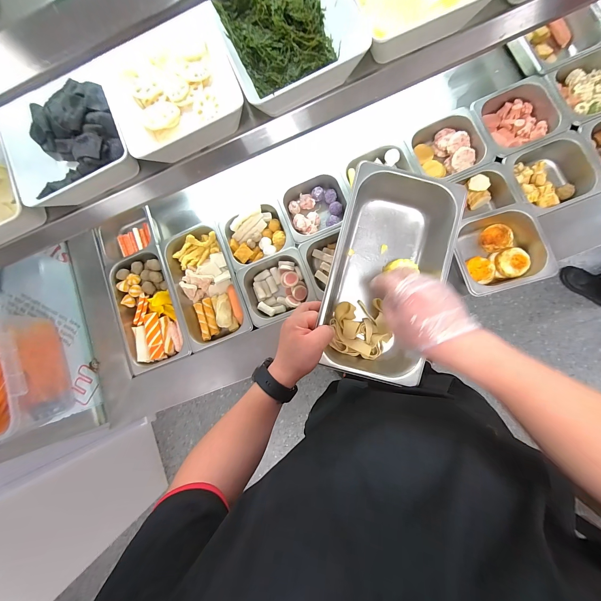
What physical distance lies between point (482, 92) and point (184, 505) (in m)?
1.221

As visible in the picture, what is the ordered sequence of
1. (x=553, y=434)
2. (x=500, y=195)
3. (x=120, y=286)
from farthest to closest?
(x=120, y=286)
(x=500, y=195)
(x=553, y=434)

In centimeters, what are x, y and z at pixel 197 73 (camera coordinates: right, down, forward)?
(-18.4, -40.7, 46.5)

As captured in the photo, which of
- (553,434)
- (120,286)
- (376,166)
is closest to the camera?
(553,434)

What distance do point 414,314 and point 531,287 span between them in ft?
4.675

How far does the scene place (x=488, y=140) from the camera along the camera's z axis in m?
0.635

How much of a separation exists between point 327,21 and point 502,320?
136.9cm

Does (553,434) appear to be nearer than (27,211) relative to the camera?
Yes

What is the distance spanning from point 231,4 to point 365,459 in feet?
2.455

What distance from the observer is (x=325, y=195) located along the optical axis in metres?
0.712

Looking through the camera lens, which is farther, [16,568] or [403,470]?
[16,568]

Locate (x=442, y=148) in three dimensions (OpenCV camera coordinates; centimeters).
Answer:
(37.2, -40.0, 67.9)

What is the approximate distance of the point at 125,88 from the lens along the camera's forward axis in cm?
46.1

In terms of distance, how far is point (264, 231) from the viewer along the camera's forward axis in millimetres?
719

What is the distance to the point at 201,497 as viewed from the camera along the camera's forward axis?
0.304m

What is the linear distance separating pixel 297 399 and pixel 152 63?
137.4cm

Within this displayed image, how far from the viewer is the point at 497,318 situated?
4.157 feet

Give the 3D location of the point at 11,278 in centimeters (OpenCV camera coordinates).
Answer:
(-83.7, -6.5, 75.2)

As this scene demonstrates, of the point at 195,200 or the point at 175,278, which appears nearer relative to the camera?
the point at 175,278

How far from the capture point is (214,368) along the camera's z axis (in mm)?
663

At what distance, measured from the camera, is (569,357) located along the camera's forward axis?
4.076ft

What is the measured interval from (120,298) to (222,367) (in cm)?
36.3

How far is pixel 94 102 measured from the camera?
487mm
